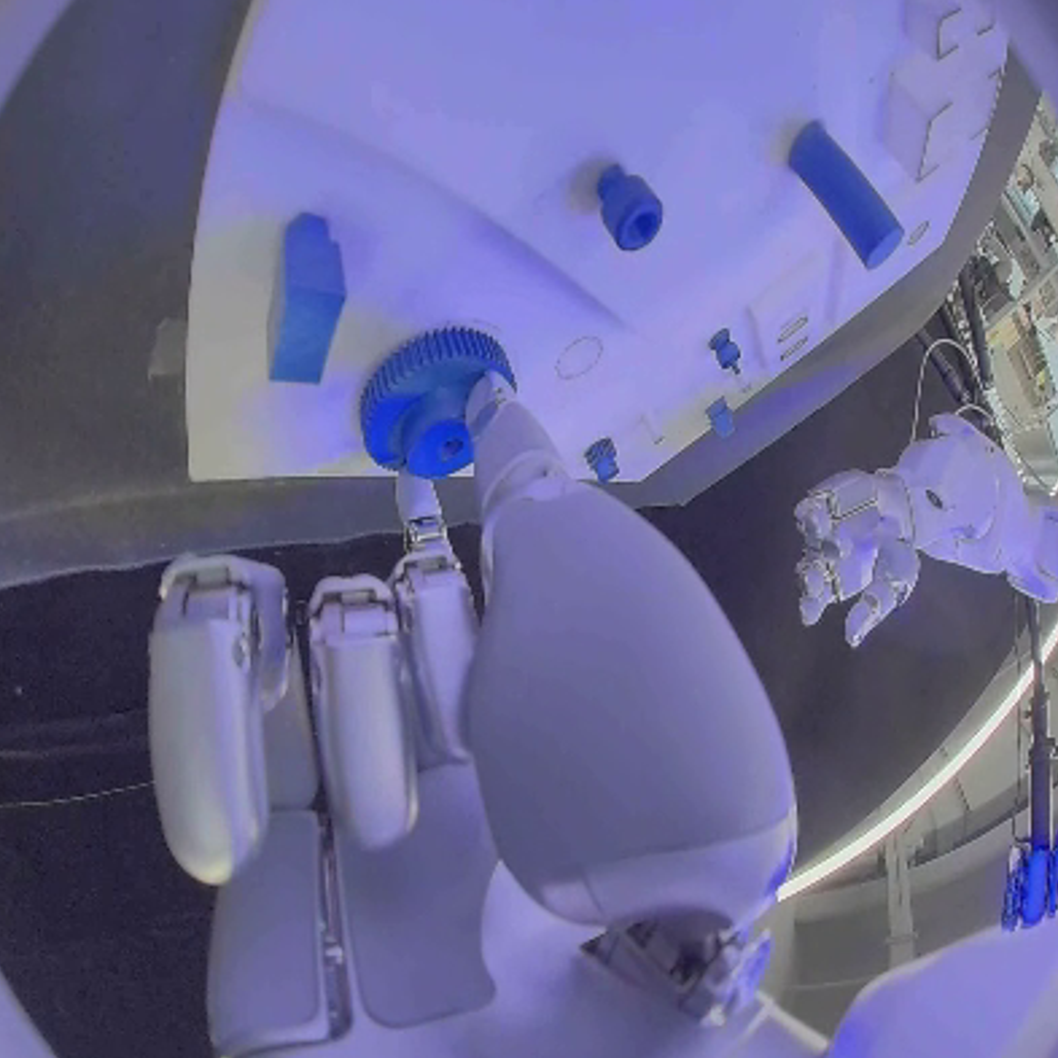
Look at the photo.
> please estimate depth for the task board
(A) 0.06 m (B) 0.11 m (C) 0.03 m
(A)
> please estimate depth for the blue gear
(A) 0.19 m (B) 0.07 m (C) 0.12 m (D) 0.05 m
(C)
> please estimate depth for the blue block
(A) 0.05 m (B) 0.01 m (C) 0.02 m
(A)
